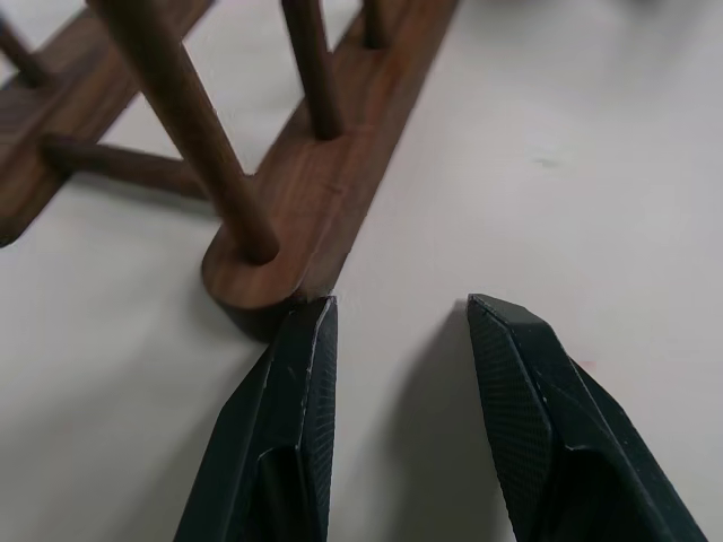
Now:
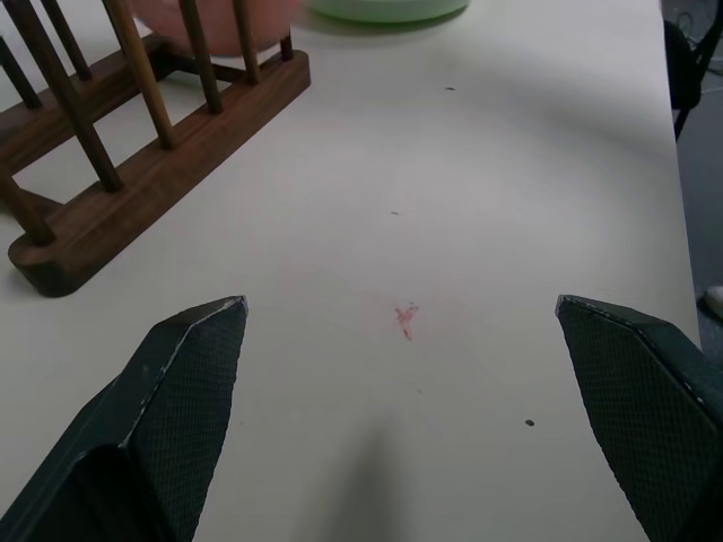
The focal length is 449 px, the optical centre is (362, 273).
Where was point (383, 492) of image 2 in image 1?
out of view
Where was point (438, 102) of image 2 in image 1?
out of view
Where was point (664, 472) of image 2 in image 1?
on the gripper
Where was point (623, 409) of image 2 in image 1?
on the gripper
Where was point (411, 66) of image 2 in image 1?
out of view
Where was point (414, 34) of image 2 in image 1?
out of view
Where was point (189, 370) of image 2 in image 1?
on the gripper
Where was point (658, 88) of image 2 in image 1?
out of view
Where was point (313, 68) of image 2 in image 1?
out of view
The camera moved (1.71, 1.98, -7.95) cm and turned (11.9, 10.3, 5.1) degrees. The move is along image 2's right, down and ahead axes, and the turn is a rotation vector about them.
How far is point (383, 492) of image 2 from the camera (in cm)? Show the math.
Same point in image 1: out of view, so can't triangulate
Depth by eye ≈ 13.1 cm
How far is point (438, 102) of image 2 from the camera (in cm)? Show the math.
Same point in image 1: out of view, so can't triangulate
Depth by eye ≈ 28.4 cm
